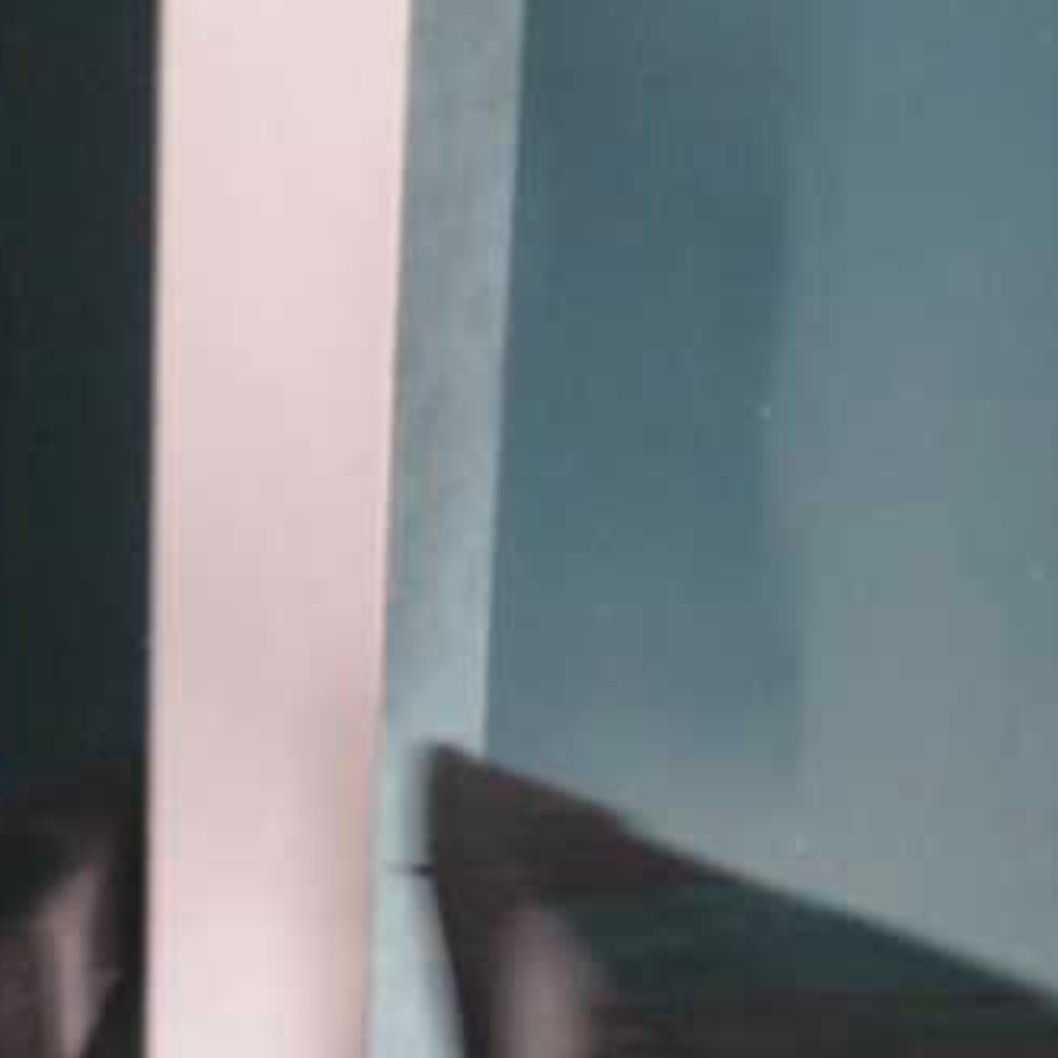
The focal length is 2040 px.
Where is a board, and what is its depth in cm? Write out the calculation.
Pixel: (273, 580)
Opposite edges: (152, 658), (382, 666)
Size in pixels = sqrt((382 - 152)**2 + (666 - 658)**2) = 230 px
Actual size ~ 1.5 cm
Distance from the camera = focal length * actual size / size in pixels = 2040 * 1.5 / 230 = 13.3 cm
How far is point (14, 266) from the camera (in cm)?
16.6
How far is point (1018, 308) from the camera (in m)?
0.171
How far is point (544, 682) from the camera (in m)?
0.177
